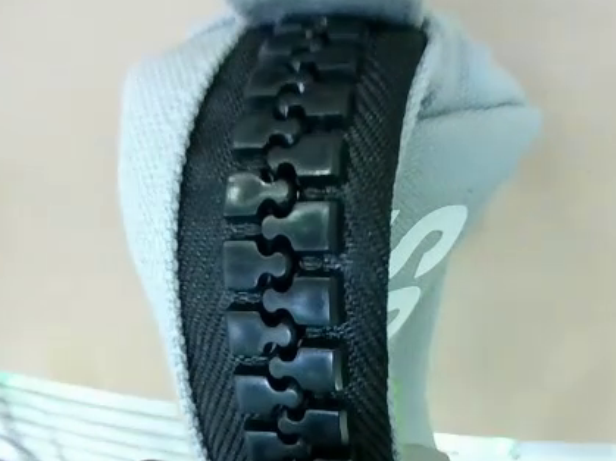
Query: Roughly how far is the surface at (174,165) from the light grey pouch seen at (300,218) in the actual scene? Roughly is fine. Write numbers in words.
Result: two centimetres
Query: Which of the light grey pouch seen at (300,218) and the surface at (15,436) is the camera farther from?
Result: the surface at (15,436)
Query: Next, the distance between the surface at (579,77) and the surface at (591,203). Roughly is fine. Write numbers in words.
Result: six centimetres
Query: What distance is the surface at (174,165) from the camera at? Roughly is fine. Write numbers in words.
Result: seven centimetres
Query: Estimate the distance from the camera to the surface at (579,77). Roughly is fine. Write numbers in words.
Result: twenty-two centimetres
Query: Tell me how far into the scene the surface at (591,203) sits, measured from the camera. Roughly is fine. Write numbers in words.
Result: twenty-four centimetres
